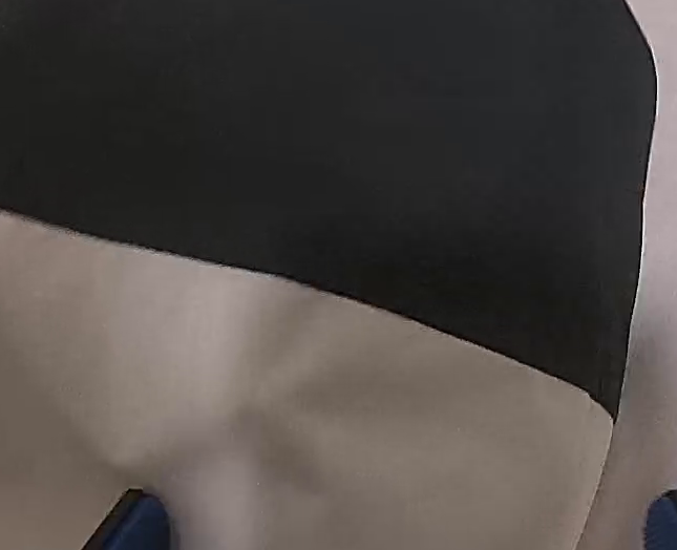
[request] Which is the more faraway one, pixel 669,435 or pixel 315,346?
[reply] pixel 669,435
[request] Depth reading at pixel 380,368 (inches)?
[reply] 4.5
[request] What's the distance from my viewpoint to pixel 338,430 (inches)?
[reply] 4.4
